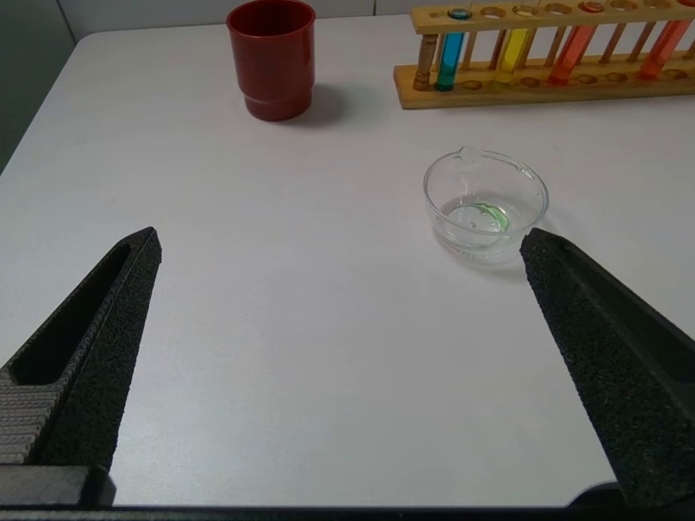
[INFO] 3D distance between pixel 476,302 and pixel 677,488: 27 cm
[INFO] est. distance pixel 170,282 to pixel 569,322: 30 cm
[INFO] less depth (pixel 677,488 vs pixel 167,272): pixel 677,488
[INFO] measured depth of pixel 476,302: 34 cm
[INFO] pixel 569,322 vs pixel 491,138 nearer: pixel 569,322
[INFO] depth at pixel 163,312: 33 cm
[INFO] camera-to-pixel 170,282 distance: 34 cm
